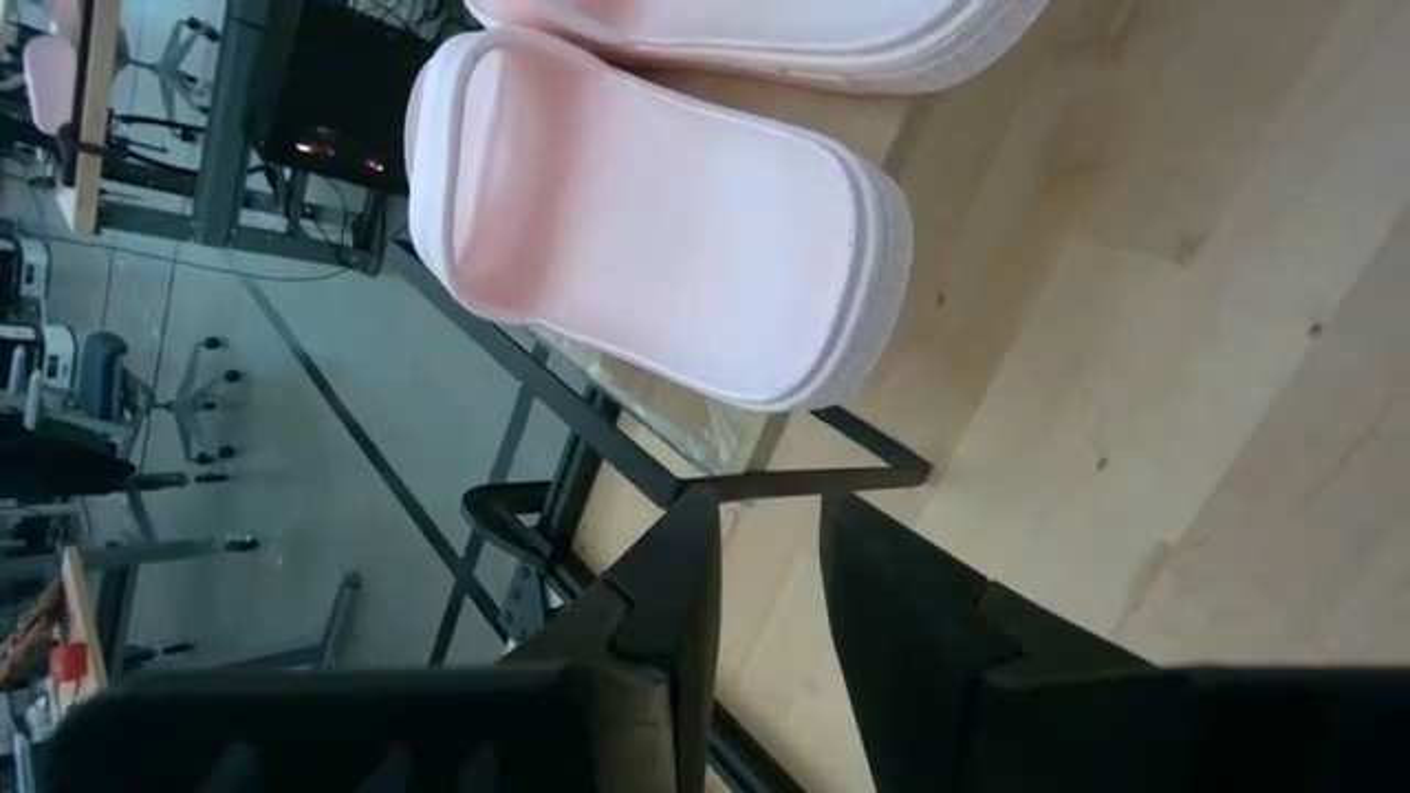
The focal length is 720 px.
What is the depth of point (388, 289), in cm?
251.5
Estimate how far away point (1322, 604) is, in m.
0.250
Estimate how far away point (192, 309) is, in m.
3.819
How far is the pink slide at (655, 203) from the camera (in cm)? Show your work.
Physical size ≈ 8.1 cm
Opposite edges: (602, 348), (693, 100)
Size in pixels = √((693 - 602)² + (348 - 100)²) = 264 px
Depth = focal length · physical size / size in pixels = 720 · 8.1 / 264 = 22.1 cm
